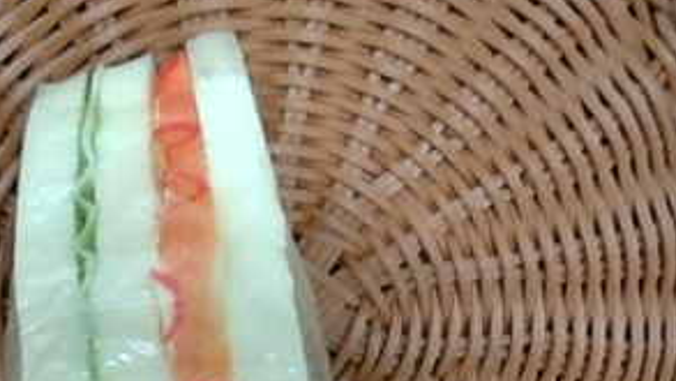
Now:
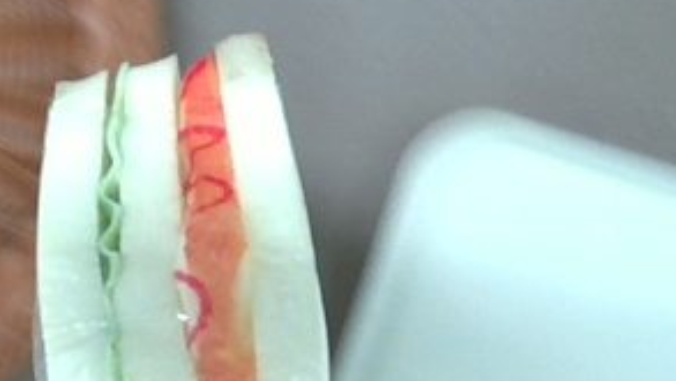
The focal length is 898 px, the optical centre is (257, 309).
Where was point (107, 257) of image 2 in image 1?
moved
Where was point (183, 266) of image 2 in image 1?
moved
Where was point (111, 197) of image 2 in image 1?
moved
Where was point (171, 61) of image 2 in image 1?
moved
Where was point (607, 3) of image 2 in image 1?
out of view
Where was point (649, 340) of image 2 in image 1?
out of view
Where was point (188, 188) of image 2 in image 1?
moved
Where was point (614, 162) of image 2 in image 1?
out of view
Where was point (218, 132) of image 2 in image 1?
moved
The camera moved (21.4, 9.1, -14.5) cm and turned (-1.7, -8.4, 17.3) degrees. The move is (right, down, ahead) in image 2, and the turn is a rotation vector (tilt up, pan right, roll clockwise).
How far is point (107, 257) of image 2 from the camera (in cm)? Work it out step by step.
Match in image 1: it moved, so can't triangulate
Estimated depth ~ 15.9 cm
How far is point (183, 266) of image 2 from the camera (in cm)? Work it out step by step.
Match in image 1: it moved, so can't triangulate
Estimated depth ~ 15.7 cm
